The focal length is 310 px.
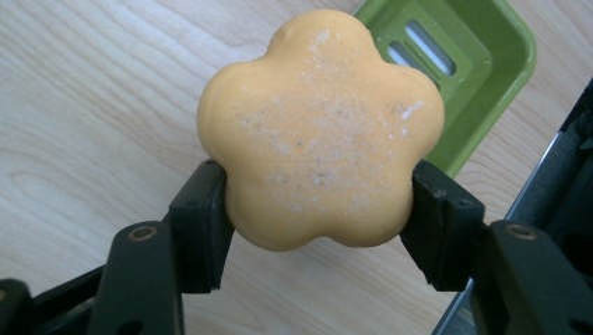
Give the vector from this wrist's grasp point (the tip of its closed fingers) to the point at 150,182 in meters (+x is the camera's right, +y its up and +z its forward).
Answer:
(-0.086, -0.001, 0.048)

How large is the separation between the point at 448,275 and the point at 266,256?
117mm

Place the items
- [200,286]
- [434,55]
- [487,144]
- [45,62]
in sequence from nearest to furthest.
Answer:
[200,286] → [45,62] → [434,55] → [487,144]

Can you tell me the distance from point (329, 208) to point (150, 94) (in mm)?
128

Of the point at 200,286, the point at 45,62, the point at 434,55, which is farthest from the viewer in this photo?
the point at 434,55

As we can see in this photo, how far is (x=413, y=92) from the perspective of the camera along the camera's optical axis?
2.98 inches

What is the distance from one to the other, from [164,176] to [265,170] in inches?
4.25

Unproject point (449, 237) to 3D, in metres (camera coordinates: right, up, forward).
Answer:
(0.036, -0.017, 0.072)

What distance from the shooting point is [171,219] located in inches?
2.72

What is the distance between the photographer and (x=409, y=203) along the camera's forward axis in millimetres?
83

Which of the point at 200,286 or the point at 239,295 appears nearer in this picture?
the point at 200,286

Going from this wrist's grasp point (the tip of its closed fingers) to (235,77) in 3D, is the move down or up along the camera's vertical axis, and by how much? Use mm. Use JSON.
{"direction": "up", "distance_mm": 28}

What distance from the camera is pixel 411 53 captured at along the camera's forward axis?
18.1cm

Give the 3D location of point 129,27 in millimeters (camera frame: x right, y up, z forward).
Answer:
(-86, 72, 156)

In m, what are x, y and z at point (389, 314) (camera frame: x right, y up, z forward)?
(0.060, -0.095, 0.195)

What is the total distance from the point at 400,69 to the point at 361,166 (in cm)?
2.7

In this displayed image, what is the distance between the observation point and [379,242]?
82 millimetres

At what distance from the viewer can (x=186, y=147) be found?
0.16m

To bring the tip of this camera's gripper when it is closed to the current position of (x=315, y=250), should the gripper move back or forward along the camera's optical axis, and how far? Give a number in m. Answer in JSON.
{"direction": "forward", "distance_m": 0.070}

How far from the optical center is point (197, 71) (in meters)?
0.16

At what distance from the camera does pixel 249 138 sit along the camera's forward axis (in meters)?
0.07

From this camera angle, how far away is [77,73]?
15.2 centimetres

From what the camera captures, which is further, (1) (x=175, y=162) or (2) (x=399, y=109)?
(1) (x=175, y=162)

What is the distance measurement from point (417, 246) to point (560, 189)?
4.361 feet

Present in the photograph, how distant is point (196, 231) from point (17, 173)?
140 millimetres

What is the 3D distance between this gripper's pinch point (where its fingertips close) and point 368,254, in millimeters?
98

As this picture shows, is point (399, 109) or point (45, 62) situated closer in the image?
point (399, 109)
